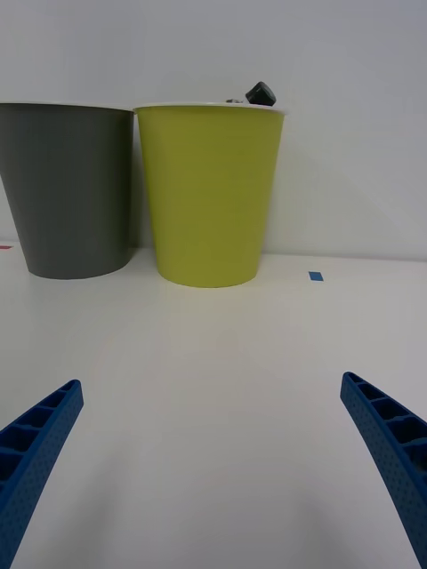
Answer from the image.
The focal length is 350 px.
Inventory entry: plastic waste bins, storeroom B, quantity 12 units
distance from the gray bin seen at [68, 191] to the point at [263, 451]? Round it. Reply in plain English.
0.39 m or so.

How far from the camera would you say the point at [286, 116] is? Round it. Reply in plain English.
I'd say 0.54 m.

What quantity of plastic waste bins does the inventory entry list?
12 units

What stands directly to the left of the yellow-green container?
A dark gray container

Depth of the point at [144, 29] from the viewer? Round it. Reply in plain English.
Close to 0.51 m.

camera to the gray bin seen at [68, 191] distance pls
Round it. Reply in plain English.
I'd estimate 0.45 m.

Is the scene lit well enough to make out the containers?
Yes, the lighting is bright enough to see the containers clearly.

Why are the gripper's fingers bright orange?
The gripper's fingers are actually blue, not orange.

